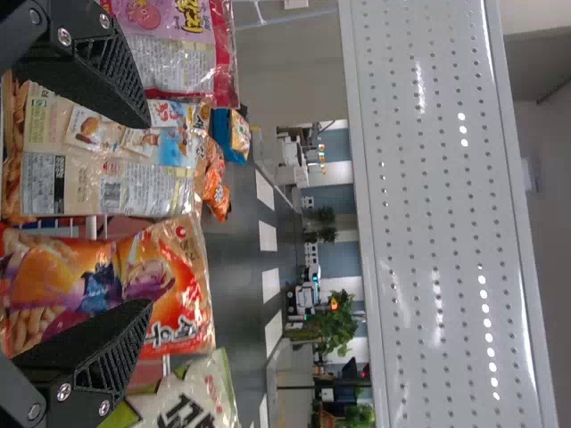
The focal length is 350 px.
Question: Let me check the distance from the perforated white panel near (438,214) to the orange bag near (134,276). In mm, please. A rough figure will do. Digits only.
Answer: 337

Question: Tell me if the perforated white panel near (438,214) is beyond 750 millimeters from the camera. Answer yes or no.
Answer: no

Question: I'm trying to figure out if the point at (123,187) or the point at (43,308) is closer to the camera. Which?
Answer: point at (43,308)

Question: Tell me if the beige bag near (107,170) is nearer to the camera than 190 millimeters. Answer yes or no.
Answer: no

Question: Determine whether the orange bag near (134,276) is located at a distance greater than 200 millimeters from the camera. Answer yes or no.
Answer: yes

